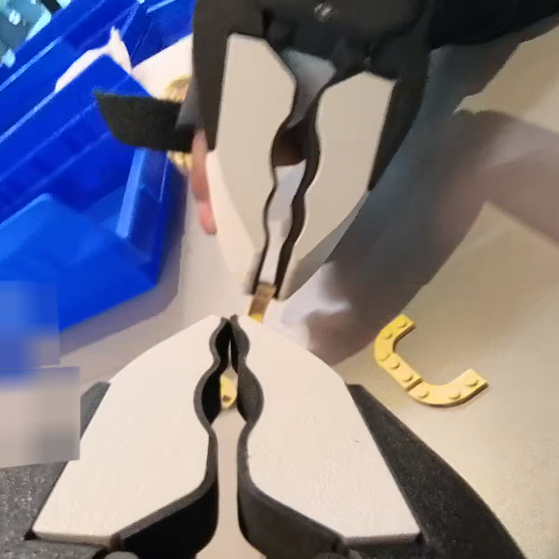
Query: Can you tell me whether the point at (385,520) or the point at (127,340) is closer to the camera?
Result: The point at (385,520)
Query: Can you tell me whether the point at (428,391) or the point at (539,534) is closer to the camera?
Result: The point at (539,534)
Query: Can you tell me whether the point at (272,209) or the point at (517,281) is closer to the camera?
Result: The point at (517,281)
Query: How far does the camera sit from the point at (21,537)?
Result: 0.051 metres
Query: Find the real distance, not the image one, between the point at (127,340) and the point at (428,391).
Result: 0.211 metres
